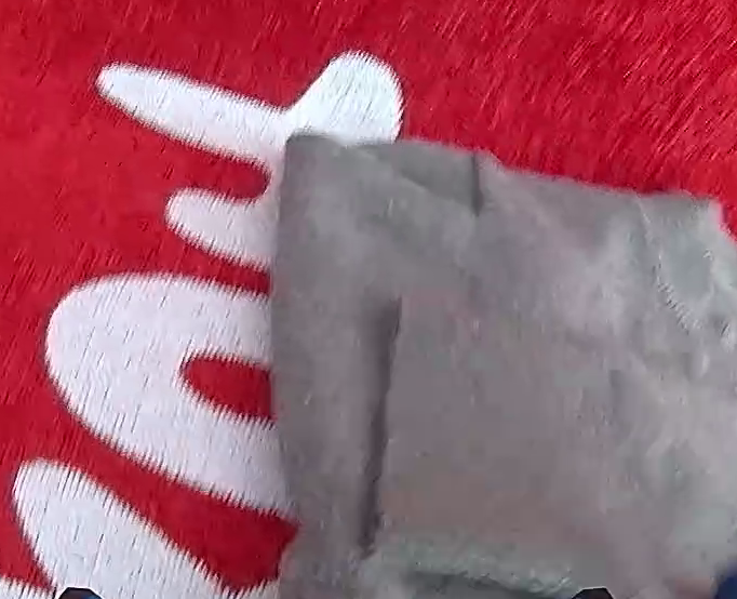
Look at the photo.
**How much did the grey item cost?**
The photo can't show its price, so I can't tell.

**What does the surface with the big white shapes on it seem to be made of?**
It seems to be made of a soft, fuzzy, plush fabric.

**How far is the spot at 546,435 from where the picture was taken in meters? Round it.**
0.22

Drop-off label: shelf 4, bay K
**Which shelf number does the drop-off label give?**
Shelf 4

**Checking: how far is the point at 265,214 from the spot at 546,435 in meters? Round it.**
0.13

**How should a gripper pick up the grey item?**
It should pinch a fold or edge of the fabric gently and lift slowly, since it is soft and floppy.

